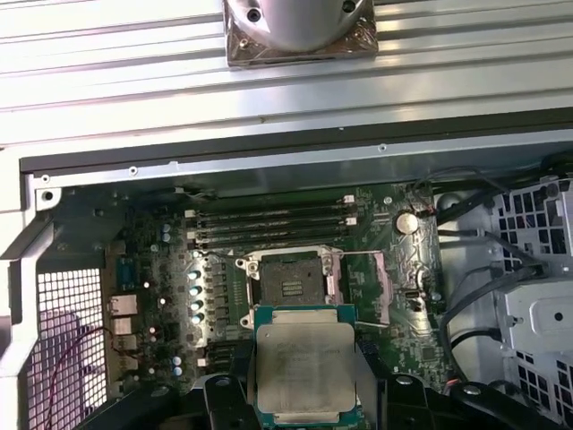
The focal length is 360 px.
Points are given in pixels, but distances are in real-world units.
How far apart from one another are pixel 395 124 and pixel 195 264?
0.23 meters

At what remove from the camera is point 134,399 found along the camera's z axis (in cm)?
9.8

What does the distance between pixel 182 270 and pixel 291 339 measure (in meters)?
0.21

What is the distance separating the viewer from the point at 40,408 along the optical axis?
222mm

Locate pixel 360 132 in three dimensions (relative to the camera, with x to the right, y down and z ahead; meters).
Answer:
(0.042, -0.048, 0.194)

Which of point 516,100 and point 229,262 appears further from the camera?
point 516,100

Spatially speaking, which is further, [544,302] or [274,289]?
[274,289]

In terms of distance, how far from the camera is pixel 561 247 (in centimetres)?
26.5

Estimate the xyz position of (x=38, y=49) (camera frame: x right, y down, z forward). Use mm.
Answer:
(-262, -180, 373)

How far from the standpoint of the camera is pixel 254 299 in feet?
1.09

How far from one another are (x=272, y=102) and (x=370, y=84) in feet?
0.34

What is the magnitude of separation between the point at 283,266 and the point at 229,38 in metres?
0.24

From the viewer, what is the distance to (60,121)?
372mm

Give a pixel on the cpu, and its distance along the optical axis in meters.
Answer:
(304, 367), 0.155 meters

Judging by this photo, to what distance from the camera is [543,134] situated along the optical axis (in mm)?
192

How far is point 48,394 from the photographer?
0.753 feet

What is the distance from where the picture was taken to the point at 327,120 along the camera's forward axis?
1.210ft

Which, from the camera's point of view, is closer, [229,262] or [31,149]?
[229,262]
